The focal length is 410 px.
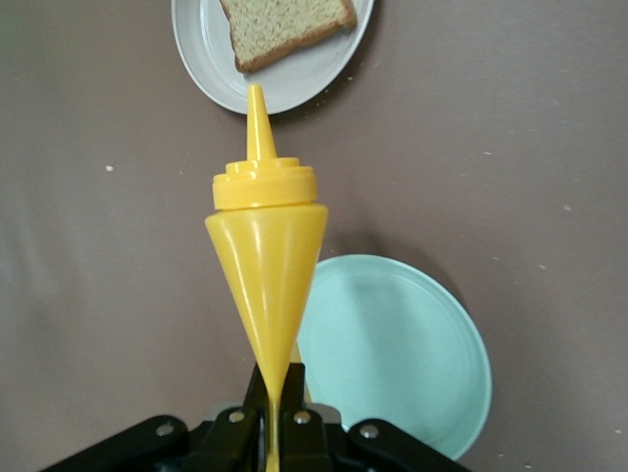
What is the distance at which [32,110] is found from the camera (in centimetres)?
51.8

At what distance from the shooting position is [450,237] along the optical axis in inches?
13.06

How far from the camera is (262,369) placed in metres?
0.14

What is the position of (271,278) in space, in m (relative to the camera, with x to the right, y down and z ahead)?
(-0.014, 0.014, 0.135)

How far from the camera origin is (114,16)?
444mm

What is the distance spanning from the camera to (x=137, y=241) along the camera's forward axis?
0.47 m

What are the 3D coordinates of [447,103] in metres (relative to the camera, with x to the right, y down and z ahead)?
(0.105, -0.104, 0.321)

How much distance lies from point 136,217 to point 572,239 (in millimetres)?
432

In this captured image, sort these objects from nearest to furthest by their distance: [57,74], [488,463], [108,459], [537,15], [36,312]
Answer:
1. [108,459]
2. [537,15]
3. [488,463]
4. [57,74]
5. [36,312]

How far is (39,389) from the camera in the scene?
0.59m

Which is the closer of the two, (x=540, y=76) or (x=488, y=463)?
(x=540, y=76)

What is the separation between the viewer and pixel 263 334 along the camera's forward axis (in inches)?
5.43

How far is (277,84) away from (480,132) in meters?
0.18

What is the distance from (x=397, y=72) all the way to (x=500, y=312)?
0.691ft

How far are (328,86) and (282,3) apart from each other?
7.7 cm

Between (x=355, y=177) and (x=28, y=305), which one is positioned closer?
(x=355, y=177)

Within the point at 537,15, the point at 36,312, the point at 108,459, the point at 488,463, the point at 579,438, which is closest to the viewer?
the point at 108,459

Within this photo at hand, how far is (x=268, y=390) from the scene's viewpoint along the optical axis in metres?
0.14

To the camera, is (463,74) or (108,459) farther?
(463,74)

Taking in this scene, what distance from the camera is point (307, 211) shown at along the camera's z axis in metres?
0.14

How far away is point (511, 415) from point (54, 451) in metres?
0.64

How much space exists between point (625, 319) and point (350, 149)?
24.3 cm

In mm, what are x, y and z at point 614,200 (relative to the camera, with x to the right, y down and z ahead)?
(210, -25, 285)
